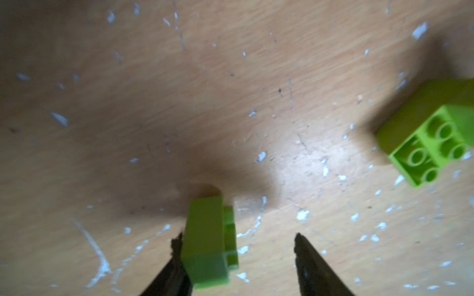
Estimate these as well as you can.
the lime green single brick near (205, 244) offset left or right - 17mm left.
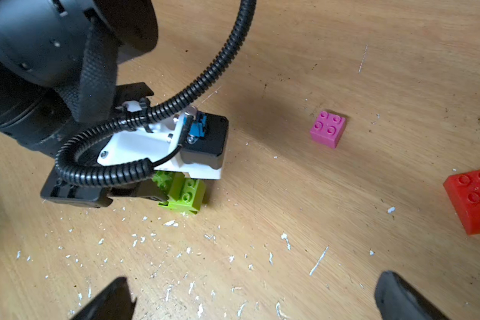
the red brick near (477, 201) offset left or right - 196mm right.
